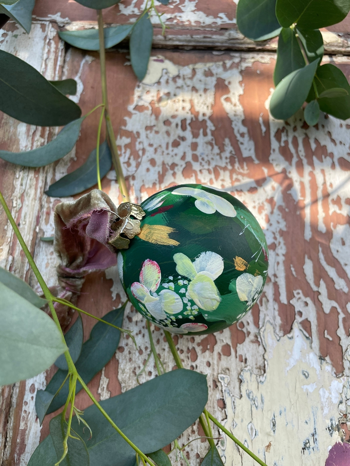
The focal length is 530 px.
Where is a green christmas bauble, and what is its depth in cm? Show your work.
Pixel: (195, 260)
Opposite edges: (167, 329), (221, 191)
Span in the image = sqrt((221 - 167)^2 + (329 - 191)^2) = 148 px
True span ≈ 6.9 cm
Depth = focal length * true span / span in the image = 530 * 6.9 / 148 = 24.7 cm
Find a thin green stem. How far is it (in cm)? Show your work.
Pixel: (106, 113)
Opposite edges: (97, 11), (127, 202)
Span in the image = sqrt((127 - 97)^2 + (202 - 11)^2) = 193 px
True span ≈ 12.1 cm
Depth = focal length * true span / span in the image = 530 * 12.1 / 193 = 33.2 cm
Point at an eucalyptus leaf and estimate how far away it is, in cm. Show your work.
Pixel: (89, 356)
Opposite edges: (47, 412), (124, 304)
Span in the image = sqrt((124 - 47)^2 + (412 - 304)^2) = 133 px
True span ≈ 7.1 cm
Depth = focal length * true span / span in the image = 530 * 7.1 / 133 = 28.3 cm
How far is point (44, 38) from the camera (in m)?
0.358
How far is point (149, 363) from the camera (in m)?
0.288
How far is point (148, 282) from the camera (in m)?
0.245
